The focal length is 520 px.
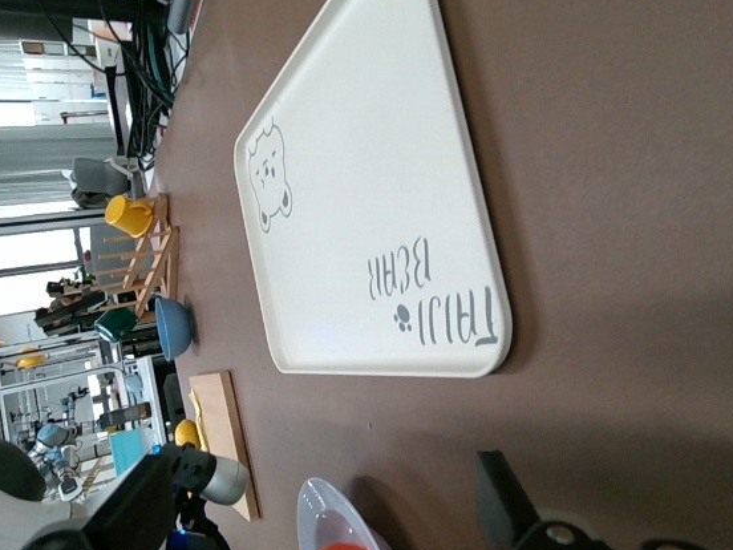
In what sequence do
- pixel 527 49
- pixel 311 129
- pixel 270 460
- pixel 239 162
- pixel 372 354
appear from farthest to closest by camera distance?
pixel 270 460
pixel 239 162
pixel 311 129
pixel 372 354
pixel 527 49

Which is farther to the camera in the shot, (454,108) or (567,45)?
(454,108)

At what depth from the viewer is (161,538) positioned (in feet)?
0.448

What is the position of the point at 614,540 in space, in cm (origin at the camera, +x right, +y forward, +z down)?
(11.3, 23.4, 12.1)

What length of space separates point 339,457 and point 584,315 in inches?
12.98

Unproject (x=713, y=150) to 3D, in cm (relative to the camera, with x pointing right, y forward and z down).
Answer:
(11.8, 17.5, -4.2)

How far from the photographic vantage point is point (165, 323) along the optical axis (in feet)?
3.325

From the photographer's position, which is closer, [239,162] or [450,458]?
[450,458]

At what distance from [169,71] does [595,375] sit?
0.912 m

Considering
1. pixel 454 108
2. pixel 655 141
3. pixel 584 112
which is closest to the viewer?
pixel 655 141

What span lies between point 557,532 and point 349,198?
1.031 feet

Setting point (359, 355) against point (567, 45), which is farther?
point (359, 355)

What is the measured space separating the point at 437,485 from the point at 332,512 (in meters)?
0.145

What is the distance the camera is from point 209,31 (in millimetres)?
655

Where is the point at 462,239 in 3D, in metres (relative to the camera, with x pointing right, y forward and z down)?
(0.054, 0.288, -0.020)

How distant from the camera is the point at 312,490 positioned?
0.474 meters

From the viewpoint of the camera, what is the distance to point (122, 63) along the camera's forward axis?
1131mm

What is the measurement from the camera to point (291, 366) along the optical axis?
1.784 ft

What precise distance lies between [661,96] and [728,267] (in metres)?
0.066

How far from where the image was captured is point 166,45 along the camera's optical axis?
90.6 cm

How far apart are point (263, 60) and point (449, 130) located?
306 millimetres

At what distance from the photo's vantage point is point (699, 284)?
0.186 metres

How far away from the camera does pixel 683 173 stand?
0.185 m
